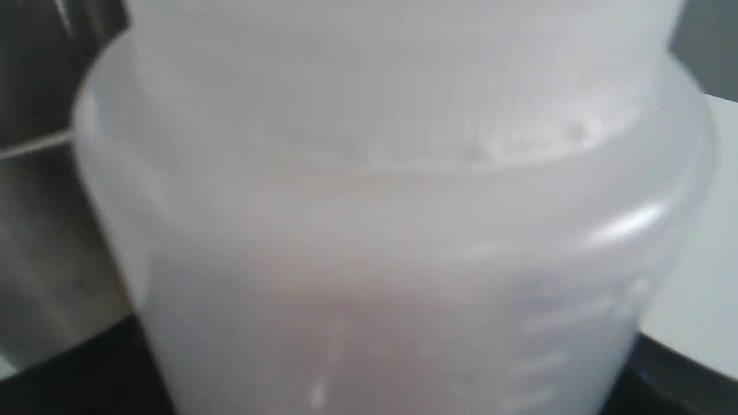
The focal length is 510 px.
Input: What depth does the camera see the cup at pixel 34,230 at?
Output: 97 millimeters
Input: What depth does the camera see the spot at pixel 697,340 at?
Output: 188 millimeters
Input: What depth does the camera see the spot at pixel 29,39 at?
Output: 137 millimeters
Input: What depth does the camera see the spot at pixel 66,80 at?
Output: 147 millimeters
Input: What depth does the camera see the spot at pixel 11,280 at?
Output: 103 millimeters
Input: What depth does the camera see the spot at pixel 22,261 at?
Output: 100 millimeters
